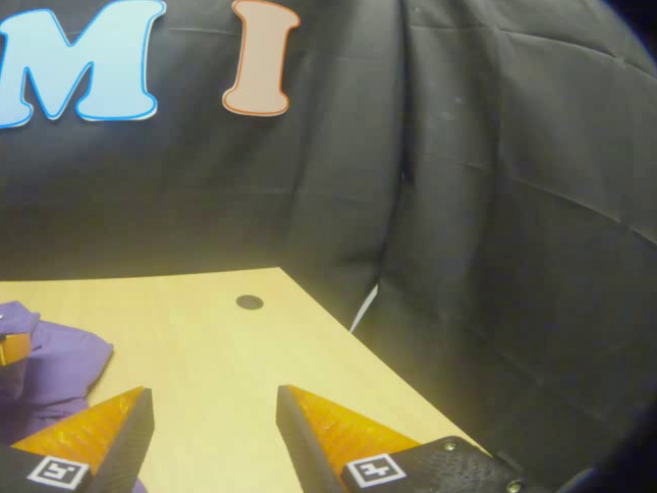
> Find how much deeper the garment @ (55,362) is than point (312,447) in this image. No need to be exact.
20 cm
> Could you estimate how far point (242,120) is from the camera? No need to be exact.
61 cm
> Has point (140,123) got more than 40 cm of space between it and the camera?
yes
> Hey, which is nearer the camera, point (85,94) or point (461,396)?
point (85,94)
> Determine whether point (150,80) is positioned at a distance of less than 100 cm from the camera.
yes
